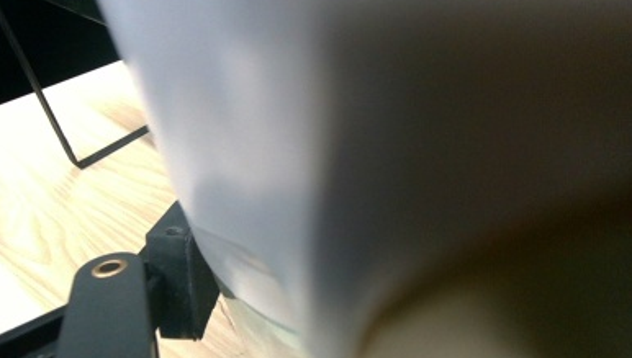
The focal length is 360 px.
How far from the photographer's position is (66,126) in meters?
0.432

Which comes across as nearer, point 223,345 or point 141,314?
point 141,314

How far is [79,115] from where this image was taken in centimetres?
45.1

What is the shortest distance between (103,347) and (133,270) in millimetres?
18

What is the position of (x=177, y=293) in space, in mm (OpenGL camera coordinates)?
(-29, -24, -75)

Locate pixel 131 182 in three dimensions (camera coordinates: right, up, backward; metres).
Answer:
(-0.196, -0.003, -0.372)

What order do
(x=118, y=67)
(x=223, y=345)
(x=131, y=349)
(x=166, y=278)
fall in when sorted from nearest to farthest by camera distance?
(x=131, y=349), (x=166, y=278), (x=223, y=345), (x=118, y=67)

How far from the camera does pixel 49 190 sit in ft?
1.167

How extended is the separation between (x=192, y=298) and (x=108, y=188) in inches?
13.55

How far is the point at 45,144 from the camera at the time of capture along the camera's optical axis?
405 millimetres

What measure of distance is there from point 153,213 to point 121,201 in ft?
0.124

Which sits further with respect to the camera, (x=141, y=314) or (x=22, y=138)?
(x=22, y=138)

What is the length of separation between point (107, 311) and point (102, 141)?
42.6 cm

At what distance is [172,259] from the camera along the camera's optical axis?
7.5 centimetres

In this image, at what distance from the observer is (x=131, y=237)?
1.057 feet

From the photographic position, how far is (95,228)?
0.328 m

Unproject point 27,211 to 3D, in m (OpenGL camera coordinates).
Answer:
(-0.279, -0.032, -0.335)

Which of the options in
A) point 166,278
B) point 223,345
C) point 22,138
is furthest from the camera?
point 22,138

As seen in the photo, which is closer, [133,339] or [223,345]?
[133,339]

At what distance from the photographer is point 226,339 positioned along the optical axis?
0.268 metres

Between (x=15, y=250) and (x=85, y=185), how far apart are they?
0.281 feet

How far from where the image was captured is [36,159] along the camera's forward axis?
387 millimetres

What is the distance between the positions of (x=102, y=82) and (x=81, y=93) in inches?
1.47
